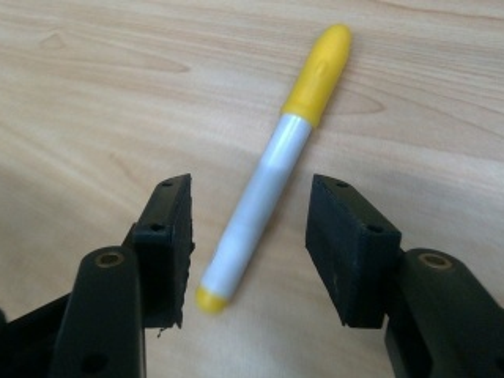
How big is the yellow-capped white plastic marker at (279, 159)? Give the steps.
Actual span ≈ 13.2 cm
Edges: (208, 310), (343, 25)
Span in the image = √((343 − 208)² + (310 − 25)²) = 315 px
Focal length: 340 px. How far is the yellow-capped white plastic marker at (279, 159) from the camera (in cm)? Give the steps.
Depth = focal length × actual span / span in the image = 340 × 13.2 / 315 = 14.2 cm
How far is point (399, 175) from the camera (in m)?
0.139
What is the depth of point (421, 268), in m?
0.068
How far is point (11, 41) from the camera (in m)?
0.231
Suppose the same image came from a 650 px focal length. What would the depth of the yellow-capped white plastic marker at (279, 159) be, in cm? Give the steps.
Depth = focal length × actual span / span in the image = 650 × 13.2 / 315 = 27.2 cm
